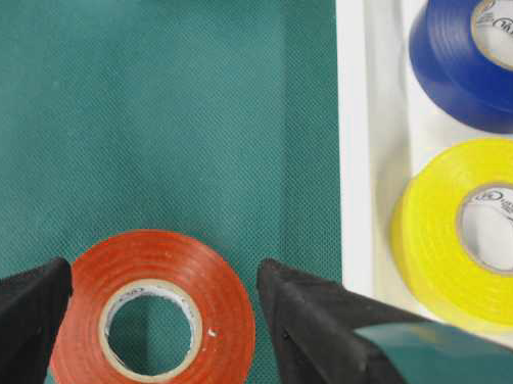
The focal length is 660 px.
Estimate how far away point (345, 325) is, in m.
0.103
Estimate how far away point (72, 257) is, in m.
0.257
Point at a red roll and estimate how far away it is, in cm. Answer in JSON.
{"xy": [168, 265], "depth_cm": 24.1}
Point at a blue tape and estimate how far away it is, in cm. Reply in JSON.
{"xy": [474, 89], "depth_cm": 26.3}
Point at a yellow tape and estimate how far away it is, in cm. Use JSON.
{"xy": [474, 296], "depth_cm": 23.8}
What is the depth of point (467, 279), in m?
0.240
